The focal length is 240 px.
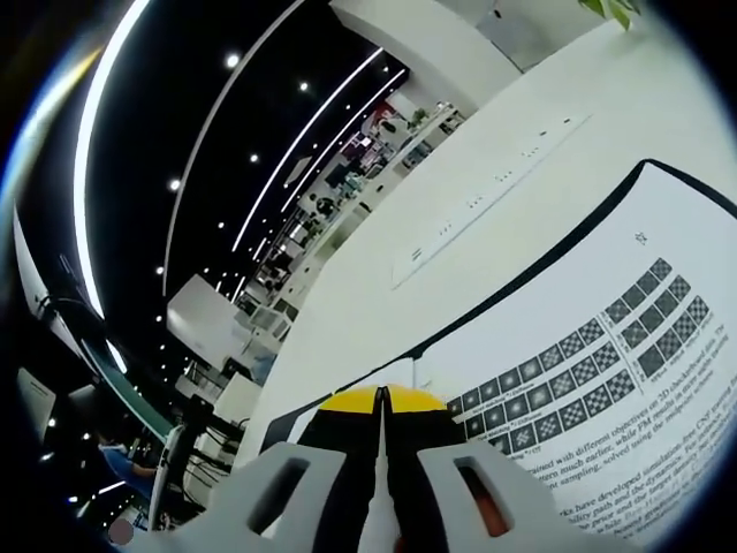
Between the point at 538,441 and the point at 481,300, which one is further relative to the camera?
the point at 481,300

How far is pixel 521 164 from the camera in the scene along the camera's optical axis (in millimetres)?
208

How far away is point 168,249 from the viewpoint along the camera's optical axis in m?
2.60

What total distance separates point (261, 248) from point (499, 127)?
5602 mm

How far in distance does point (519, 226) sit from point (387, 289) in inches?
6.81

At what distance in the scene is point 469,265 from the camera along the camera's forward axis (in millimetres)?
185

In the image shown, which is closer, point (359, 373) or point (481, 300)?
point (481, 300)

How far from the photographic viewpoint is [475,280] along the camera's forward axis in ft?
0.55

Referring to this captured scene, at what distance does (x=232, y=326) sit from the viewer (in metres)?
3.79

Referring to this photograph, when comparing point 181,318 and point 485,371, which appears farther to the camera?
point 181,318

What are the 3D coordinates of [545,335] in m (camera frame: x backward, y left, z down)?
(-0.086, -0.073, 0.023)

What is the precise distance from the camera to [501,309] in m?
0.12

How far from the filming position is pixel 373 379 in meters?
0.18

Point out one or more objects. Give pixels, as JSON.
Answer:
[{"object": "printed page", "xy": [599, 381]}]

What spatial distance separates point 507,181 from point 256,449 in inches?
20.15

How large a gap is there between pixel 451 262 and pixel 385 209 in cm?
54.0

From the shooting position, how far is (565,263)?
0.317 feet

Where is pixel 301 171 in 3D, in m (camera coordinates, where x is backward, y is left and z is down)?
(-5.311, 1.860, -2.713)
